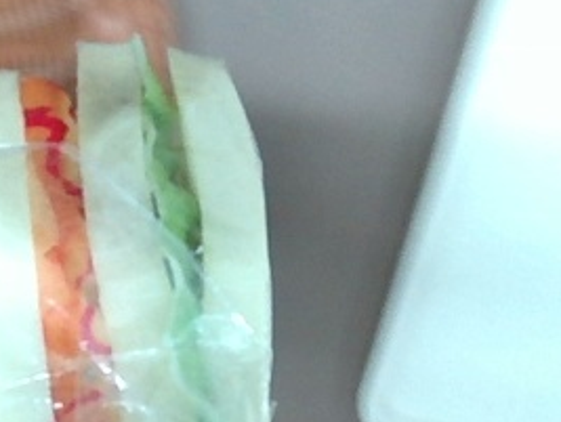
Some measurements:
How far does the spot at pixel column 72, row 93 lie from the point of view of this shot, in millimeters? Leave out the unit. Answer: 305
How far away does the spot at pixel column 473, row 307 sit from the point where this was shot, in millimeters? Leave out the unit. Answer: 416
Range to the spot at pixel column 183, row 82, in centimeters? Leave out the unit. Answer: 14.0
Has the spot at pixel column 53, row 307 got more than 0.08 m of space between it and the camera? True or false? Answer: True.
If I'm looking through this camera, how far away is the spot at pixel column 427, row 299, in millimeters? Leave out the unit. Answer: 412
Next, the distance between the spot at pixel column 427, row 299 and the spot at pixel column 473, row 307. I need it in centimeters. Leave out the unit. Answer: 2.4
